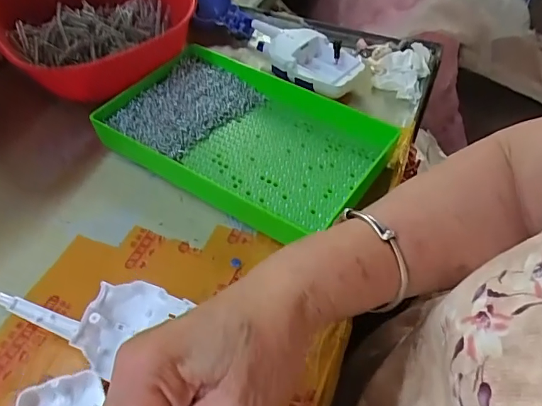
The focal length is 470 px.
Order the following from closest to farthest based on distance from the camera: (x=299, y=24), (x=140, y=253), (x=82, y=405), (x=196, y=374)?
(x=196, y=374) → (x=82, y=405) → (x=140, y=253) → (x=299, y=24)

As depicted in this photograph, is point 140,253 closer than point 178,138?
Yes

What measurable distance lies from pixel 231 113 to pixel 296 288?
0.264 meters

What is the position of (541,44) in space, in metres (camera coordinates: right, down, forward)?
(0.923, -0.540, 1.612)

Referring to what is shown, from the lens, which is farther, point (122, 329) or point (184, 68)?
point (184, 68)

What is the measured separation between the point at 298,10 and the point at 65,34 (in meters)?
0.523

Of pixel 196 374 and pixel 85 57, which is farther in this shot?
pixel 85 57

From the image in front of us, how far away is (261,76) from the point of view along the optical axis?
0.463m

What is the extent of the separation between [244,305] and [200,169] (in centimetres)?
21.6

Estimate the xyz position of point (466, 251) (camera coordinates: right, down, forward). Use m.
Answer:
(0.120, 0.030, 0.290)

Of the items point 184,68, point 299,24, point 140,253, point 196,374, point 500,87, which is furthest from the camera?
point 500,87

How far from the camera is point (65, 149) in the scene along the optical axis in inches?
17.97

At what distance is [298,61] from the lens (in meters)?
0.499

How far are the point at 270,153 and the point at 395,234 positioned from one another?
18.8 cm

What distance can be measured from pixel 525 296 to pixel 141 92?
38.1cm

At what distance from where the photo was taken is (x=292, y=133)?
0.453 m

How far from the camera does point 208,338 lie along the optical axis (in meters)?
0.205

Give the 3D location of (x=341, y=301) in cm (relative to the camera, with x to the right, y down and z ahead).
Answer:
(3.7, 5.2, 24.9)

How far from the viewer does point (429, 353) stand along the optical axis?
0.880 feet

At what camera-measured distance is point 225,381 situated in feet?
0.656

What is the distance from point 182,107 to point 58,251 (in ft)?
0.562

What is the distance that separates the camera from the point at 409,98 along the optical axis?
1.622 feet

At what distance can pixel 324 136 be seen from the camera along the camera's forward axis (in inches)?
17.75
